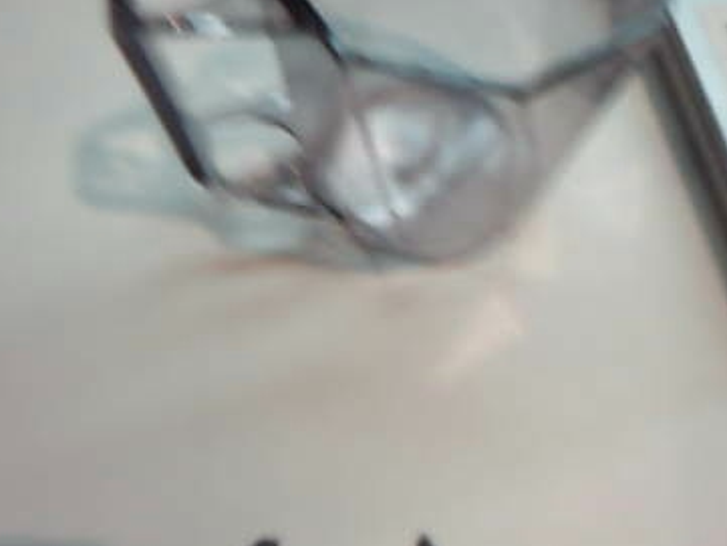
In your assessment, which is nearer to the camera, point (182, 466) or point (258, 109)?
point (182, 466)

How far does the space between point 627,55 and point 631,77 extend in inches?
4.37

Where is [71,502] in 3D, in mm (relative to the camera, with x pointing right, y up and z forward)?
(-67, -53, 223)

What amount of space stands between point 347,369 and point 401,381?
14mm

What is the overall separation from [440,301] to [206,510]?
7.6 centimetres

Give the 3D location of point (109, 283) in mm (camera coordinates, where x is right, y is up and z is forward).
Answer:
(-65, -2, 243)

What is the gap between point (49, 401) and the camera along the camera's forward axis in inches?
9.12

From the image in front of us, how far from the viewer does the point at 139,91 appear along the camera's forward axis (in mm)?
263

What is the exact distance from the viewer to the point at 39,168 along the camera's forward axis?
254 mm

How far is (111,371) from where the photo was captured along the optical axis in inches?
9.23

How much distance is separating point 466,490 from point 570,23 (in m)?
0.14

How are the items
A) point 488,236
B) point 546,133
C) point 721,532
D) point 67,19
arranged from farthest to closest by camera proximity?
point 67,19
point 488,236
point 721,532
point 546,133

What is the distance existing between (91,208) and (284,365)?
0.224ft

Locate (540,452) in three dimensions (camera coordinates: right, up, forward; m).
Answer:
(0.044, -0.044, 0.227)

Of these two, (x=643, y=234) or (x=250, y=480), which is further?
(x=643, y=234)

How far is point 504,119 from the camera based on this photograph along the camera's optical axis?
16.2 centimetres

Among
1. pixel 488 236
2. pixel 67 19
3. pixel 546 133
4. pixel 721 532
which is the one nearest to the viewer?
pixel 546 133

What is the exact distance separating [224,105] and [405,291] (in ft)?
0.25

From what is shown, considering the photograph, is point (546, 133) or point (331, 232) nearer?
point (546, 133)

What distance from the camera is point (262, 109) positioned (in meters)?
0.26

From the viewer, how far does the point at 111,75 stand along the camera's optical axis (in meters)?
0.27

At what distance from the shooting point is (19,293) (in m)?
0.24

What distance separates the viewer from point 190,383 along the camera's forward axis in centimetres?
23.3
